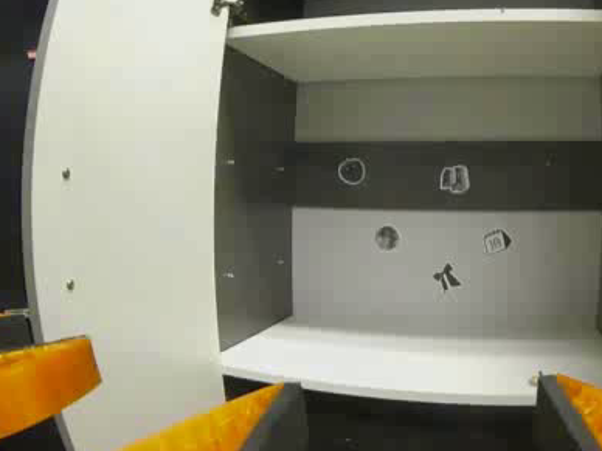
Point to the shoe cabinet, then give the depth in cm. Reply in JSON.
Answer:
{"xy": [424, 44], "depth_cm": 57.4}

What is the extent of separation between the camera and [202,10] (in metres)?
0.520

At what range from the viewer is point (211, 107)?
563mm

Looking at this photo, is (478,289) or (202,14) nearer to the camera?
(202,14)

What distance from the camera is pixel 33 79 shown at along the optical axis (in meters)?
0.345

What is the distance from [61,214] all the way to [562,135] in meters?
0.669

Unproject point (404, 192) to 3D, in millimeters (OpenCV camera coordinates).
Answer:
(159, -57, 753)

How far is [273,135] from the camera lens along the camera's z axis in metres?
0.746

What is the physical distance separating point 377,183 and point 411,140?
95mm

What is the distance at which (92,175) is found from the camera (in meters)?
0.403

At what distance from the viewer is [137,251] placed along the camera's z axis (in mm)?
458

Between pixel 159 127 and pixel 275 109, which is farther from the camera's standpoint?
pixel 275 109

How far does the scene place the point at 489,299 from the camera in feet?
2.338

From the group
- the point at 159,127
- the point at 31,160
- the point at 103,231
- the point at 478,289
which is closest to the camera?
the point at 31,160

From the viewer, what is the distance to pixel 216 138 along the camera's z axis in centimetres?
57.9

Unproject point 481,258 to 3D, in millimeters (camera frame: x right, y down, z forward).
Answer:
(270, 60, 714)

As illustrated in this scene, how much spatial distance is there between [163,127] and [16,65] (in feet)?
3.066

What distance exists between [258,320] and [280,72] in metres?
0.427
